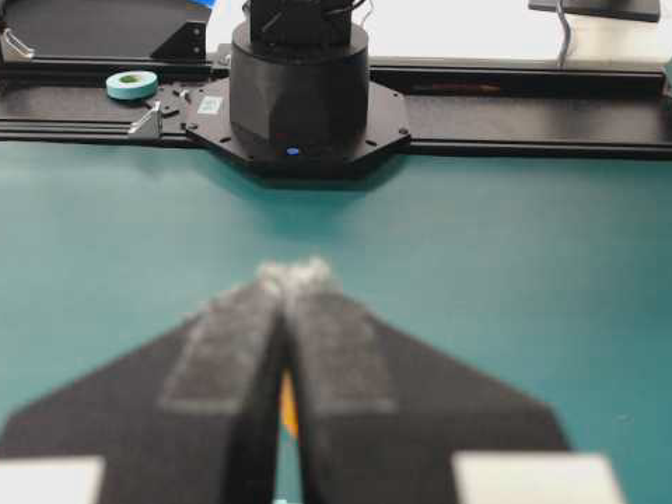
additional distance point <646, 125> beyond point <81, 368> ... 34.7 cm.
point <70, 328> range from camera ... 59.7 cm.
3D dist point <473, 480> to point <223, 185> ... 71.1 cm.
